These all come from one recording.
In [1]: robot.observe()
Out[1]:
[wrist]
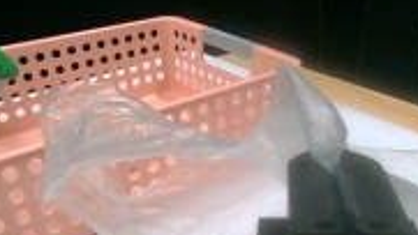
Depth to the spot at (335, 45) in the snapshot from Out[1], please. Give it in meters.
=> The depth at the spot at (335, 45) in the snapshot from Out[1] is 1.55 m.
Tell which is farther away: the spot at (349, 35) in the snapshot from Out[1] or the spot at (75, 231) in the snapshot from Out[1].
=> Of the spot at (349, 35) in the snapshot from Out[1] and the spot at (75, 231) in the snapshot from Out[1], the one with the larger depth is the spot at (349, 35) in the snapshot from Out[1].
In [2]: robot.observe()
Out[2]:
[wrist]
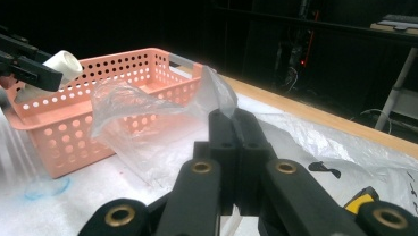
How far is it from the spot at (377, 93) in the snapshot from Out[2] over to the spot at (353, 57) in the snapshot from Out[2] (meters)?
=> Straight-line distance, the spot at (377, 93) in the snapshot from Out[2] to the spot at (353, 57) in the snapshot from Out[2]: 0.28 m.
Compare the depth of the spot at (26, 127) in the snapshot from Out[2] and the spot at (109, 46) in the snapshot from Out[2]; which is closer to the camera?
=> In the comparison between the spot at (26, 127) in the snapshot from Out[2] and the spot at (109, 46) in the snapshot from Out[2], the closer to the camera is the spot at (26, 127) in the snapshot from Out[2].
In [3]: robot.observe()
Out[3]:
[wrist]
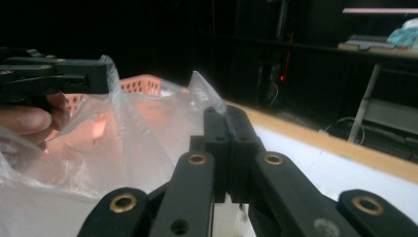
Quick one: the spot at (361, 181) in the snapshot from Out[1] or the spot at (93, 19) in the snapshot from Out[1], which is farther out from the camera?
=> From the camera's viewpoint, the farther of the spot at (93, 19) in the snapshot from Out[1] and the spot at (361, 181) in the snapshot from Out[1] is the spot at (93, 19) in the snapshot from Out[1].
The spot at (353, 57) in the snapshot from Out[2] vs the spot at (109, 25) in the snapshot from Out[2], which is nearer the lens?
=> Measured from the camera, the closer of the spot at (353, 57) in the snapshot from Out[2] and the spot at (109, 25) in the snapshot from Out[2] is the spot at (109, 25) in the snapshot from Out[2].
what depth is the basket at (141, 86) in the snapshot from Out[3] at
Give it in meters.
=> The basket at (141, 86) in the snapshot from Out[3] is at a depth of 0.56 m.
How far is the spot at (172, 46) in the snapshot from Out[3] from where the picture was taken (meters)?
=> The distance between the camera and the spot at (172, 46) in the snapshot from Out[3] comes out to 1.43 m.
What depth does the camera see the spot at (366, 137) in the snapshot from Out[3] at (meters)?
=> The estimated depth of the spot at (366, 137) in the snapshot from Out[3] from the camera is 1.54 m.
